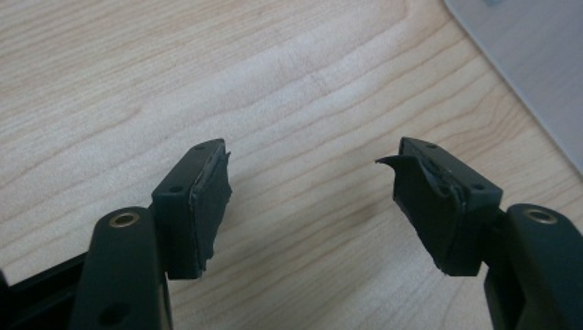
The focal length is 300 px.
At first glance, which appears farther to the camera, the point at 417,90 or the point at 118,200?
the point at 417,90

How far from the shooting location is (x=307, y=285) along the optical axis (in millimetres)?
105

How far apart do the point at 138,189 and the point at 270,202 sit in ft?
0.160

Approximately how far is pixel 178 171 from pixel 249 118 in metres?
0.048

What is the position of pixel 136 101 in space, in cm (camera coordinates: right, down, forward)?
(-6.2, -2.6, 11.8)

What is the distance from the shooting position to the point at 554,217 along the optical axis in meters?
0.066

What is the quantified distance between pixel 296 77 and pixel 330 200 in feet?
0.175

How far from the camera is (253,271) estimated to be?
10.5 cm

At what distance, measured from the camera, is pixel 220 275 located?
10.4 cm

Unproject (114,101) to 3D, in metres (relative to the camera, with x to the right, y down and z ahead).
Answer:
(-0.070, -0.025, 0.117)

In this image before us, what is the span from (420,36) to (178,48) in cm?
10.8

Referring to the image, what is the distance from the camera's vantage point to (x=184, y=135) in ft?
0.381

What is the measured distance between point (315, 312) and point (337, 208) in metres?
0.037

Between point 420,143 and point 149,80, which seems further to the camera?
point 149,80

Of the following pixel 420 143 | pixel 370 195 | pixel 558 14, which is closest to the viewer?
pixel 420 143

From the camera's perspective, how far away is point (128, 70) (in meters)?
0.121

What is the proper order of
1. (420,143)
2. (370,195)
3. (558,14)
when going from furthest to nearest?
(558,14), (370,195), (420,143)

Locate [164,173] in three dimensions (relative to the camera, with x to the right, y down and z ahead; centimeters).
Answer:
(-4.8, 0.3, 11.2)

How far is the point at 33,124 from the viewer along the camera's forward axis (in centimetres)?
11.2

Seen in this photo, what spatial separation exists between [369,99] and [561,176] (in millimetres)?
87

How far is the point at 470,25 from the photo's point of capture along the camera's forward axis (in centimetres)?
14.0

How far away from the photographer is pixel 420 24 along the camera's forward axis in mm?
139

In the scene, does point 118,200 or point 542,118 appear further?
point 542,118
